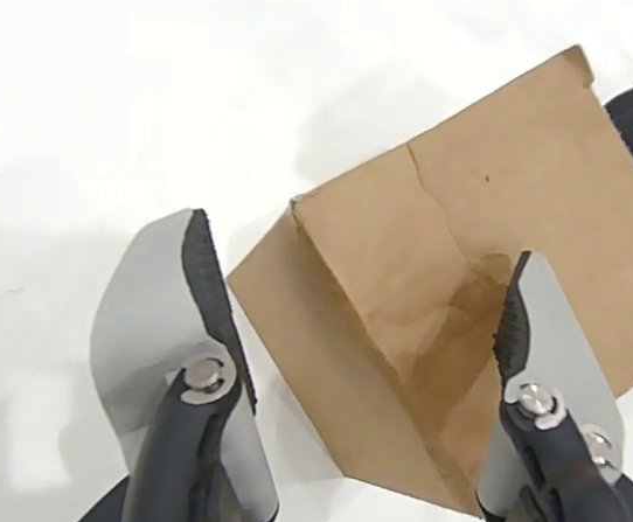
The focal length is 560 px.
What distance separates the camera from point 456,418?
4.67 inches

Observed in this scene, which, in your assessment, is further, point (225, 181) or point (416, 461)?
point (225, 181)

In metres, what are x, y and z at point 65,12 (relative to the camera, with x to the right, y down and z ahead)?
(-0.084, -0.083, 0.194)

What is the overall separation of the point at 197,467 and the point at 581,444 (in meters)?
0.054

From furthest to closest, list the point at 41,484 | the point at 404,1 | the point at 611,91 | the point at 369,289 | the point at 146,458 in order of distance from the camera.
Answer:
the point at 611,91, the point at 404,1, the point at 41,484, the point at 369,289, the point at 146,458

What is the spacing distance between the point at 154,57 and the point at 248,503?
16.2 centimetres

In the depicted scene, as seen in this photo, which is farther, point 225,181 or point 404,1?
point 404,1

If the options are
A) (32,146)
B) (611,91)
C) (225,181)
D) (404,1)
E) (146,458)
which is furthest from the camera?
(611,91)

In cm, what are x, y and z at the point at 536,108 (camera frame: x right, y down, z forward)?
(5.7, -4.0, 13.9)

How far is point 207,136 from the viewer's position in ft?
0.662

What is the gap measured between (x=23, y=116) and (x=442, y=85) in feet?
0.545

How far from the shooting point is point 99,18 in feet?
0.650

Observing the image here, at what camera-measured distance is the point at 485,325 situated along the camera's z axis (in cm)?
12.1

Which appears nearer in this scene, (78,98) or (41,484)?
(41,484)

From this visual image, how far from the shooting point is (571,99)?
14.0 centimetres

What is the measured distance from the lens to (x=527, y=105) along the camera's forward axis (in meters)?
0.139

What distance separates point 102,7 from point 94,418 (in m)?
0.137

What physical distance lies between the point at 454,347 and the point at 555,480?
48mm

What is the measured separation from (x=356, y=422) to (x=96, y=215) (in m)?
0.103

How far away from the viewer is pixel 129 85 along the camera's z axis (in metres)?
0.196

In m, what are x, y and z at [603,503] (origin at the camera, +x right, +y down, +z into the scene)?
(0.037, 0.032, 0.068)

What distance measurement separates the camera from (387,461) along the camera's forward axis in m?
0.152

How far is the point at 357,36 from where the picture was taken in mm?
239
